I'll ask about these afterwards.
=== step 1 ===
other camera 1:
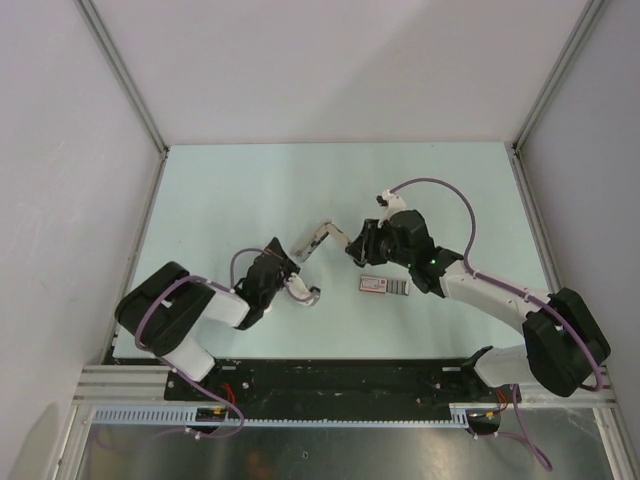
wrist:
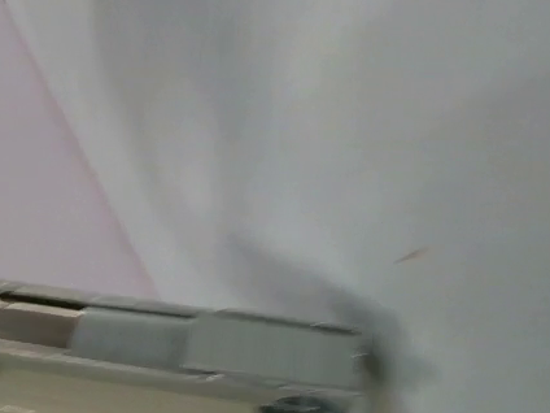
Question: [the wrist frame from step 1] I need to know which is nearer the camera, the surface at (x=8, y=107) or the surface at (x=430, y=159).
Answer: Going with the surface at (x=430, y=159).

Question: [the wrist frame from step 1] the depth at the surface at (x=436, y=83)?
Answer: The depth is 11.3 cm.

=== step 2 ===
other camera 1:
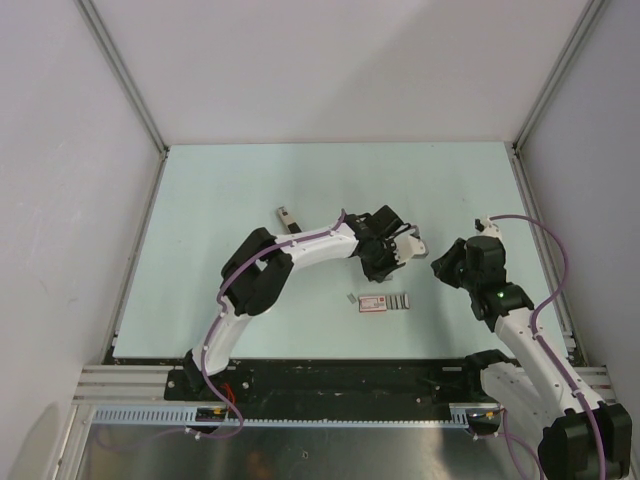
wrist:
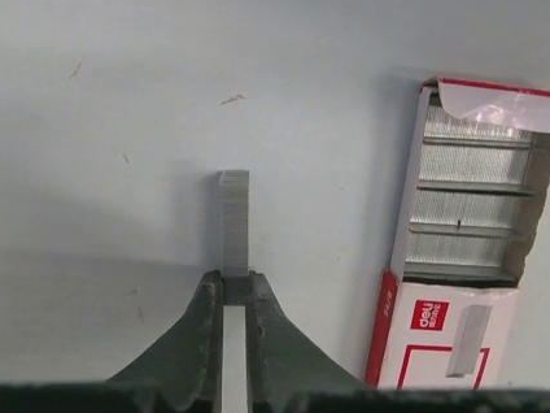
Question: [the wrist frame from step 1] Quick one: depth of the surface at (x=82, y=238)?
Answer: The surface at (x=82, y=238) sits about 53.9 cm away.

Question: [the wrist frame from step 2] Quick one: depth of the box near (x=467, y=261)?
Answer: It's 16.0 cm away.

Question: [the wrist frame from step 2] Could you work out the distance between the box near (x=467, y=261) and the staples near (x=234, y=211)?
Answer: Straight line: 7.4 cm.

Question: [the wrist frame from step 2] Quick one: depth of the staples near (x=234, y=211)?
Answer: About 14.2 cm.

